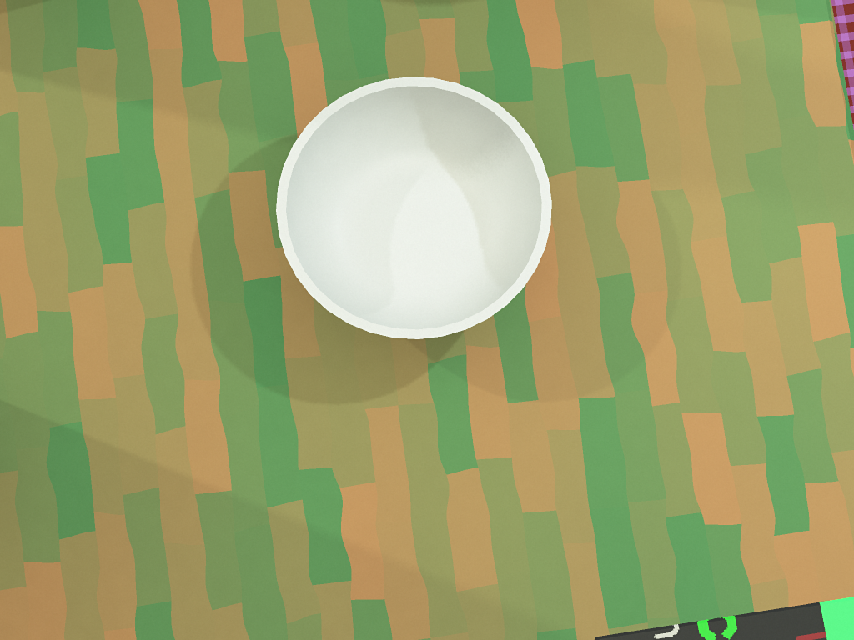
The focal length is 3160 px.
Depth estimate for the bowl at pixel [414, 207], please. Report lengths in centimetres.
98.3 centimeters.
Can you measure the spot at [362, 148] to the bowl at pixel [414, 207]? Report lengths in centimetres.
2.4 centimeters.
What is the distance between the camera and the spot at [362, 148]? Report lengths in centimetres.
98.3 centimeters.
